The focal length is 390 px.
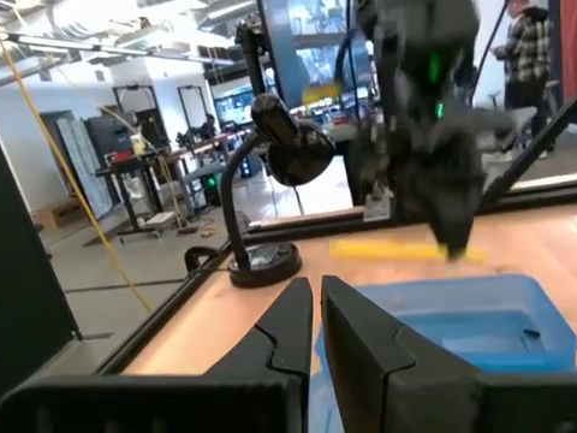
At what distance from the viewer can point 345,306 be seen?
85mm

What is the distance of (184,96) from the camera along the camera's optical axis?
193.89 inches

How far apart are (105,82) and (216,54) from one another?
4.758ft

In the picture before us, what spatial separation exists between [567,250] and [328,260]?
33.8 centimetres

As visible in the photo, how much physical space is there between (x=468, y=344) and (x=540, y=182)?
0.48 metres

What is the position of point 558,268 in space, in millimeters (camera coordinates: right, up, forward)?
(329, -64, 483)

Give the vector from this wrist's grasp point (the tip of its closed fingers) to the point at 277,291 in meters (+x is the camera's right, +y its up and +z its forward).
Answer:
(-0.025, -0.098, 0.503)

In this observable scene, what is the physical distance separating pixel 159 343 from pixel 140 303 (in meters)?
2.47

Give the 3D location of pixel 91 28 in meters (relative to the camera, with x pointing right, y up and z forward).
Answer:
(-2.147, 2.053, 4.171)

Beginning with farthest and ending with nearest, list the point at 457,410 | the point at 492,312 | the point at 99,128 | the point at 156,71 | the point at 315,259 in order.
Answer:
the point at 156,71, the point at 99,128, the point at 315,259, the point at 492,312, the point at 457,410

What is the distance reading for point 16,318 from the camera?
2094 mm

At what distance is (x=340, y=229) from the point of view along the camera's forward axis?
787 mm

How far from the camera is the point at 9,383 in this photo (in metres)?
1.98

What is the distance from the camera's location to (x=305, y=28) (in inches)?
49.48

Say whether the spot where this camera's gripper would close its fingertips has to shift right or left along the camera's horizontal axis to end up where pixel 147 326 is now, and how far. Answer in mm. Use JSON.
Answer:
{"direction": "left", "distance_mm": 217}

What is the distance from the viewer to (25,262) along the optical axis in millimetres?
2215

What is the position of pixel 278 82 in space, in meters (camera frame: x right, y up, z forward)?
(-0.031, 0.392, 1.144)

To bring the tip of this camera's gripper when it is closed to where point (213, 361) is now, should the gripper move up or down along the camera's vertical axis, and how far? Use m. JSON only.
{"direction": "down", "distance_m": 0.158}

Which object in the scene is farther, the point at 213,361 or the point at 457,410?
the point at 213,361

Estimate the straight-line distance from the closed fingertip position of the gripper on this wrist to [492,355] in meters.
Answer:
0.30

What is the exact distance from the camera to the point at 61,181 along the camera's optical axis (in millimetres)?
4996

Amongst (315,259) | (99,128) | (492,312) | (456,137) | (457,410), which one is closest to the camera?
(457,410)

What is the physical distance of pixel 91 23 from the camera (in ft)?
13.59

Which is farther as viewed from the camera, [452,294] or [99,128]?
[99,128]

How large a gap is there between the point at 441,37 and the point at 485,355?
269 millimetres

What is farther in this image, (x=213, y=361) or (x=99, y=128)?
(x=99, y=128)

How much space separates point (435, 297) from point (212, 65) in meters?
5.15
